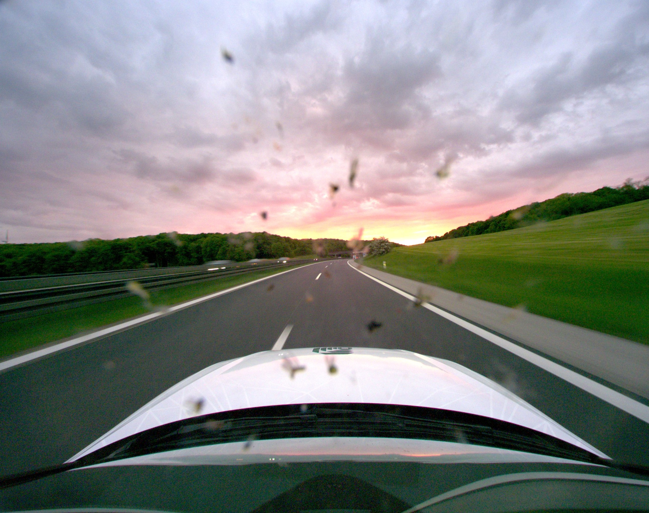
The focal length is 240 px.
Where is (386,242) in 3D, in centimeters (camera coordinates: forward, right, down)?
(5734, 1358, -299)

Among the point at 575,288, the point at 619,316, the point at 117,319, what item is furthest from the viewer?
the point at 575,288

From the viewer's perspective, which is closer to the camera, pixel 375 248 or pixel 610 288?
pixel 610 288

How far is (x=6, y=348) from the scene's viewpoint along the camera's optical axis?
3.96 metres

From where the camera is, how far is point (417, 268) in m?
19.7

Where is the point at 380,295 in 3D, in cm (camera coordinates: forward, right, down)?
(910, 193, 151)

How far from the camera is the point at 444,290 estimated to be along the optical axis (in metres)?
10.0

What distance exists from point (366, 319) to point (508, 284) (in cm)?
734

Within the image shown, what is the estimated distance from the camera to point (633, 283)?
667 centimetres

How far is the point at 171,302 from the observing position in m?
8.10

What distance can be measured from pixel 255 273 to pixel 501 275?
639 inches

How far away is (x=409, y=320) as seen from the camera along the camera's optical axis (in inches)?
225

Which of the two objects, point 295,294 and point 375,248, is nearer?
point 295,294

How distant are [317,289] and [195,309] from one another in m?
5.26

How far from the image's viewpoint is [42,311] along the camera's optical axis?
189 inches

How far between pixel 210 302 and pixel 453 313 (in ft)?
24.3

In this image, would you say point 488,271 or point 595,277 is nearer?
point 595,277

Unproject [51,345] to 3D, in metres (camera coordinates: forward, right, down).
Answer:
(4.30, -4.91, 1.57)

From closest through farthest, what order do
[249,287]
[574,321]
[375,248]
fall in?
[574,321], [249,287], [375,248]

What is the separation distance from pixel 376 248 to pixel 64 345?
55579mm

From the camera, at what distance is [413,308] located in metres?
6.78

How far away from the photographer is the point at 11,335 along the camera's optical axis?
4482 millimetres

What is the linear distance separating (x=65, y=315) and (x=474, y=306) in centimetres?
1048
